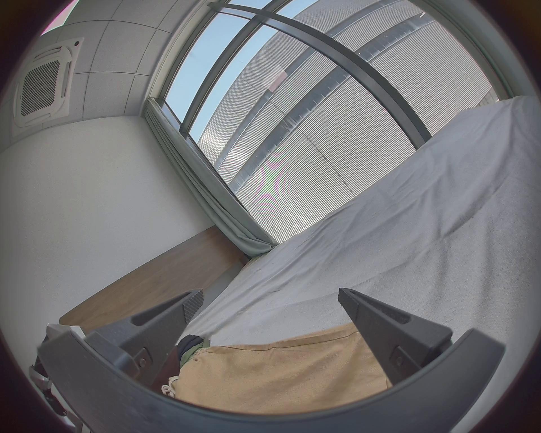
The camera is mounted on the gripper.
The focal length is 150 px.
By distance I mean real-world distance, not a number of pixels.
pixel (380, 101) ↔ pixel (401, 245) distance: 38.5 inches
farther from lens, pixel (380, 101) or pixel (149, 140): pixel (149, 140)
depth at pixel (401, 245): 9.0 inches
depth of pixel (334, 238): 20.2 inches
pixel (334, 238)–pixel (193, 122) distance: 69.9 inches
